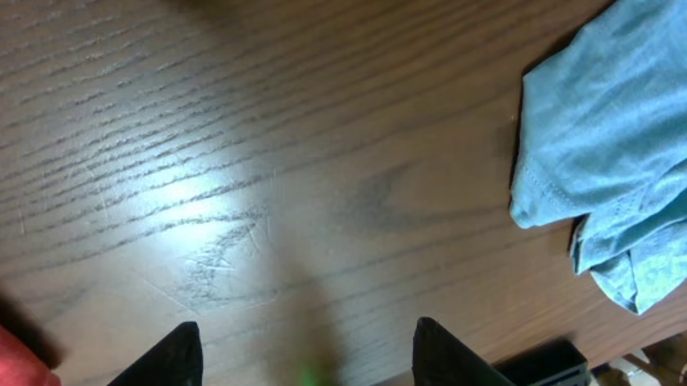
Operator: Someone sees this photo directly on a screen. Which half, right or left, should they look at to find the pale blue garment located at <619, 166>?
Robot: right
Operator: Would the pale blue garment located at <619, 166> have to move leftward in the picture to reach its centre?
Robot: yes
